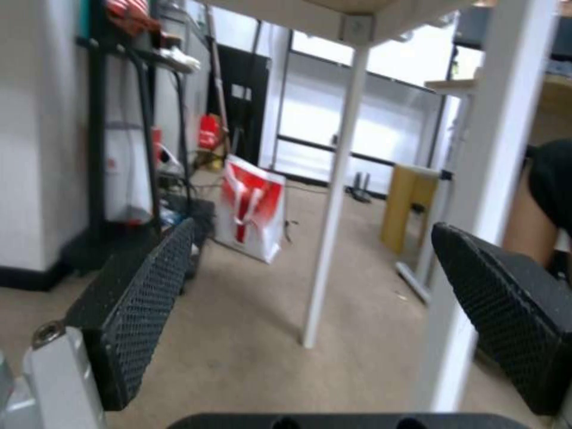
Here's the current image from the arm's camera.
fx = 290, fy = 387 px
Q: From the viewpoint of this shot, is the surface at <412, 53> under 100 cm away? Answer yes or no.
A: no
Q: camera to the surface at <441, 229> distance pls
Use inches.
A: 4.6
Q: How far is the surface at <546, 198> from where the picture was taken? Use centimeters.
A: 85.9
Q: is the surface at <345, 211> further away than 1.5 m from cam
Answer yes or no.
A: yes
